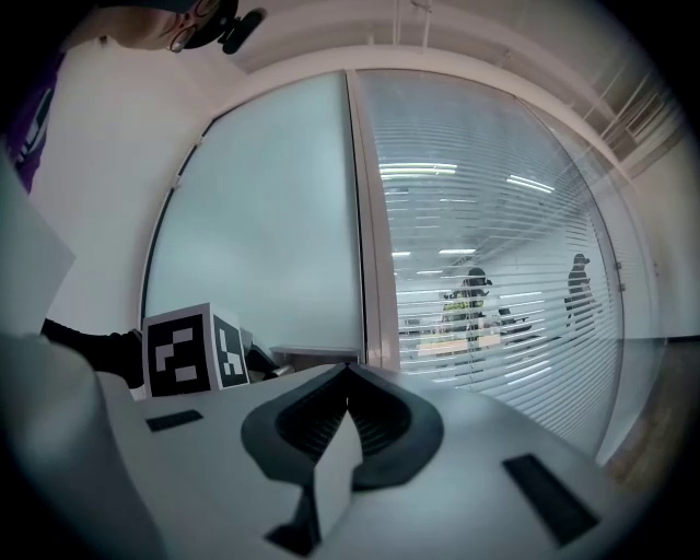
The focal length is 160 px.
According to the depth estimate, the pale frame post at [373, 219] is 31.5 centimeters from the camera.
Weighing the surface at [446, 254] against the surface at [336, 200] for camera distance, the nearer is the surface at [446, 254].
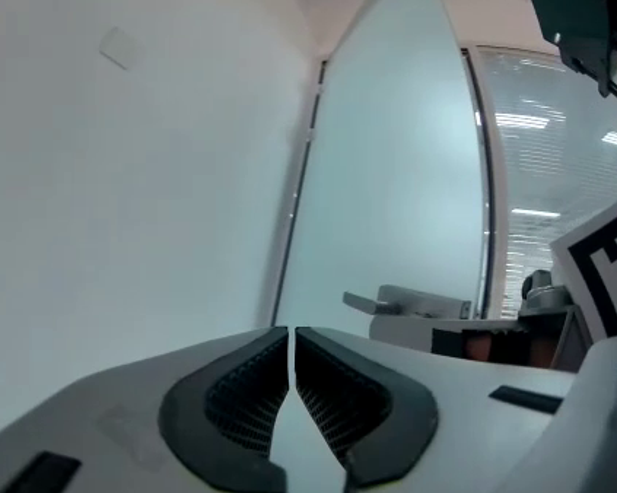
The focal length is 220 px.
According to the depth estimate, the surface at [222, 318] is 80.5 centimeters from the camera.
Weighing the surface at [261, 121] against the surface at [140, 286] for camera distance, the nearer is the surface at [140, 286].
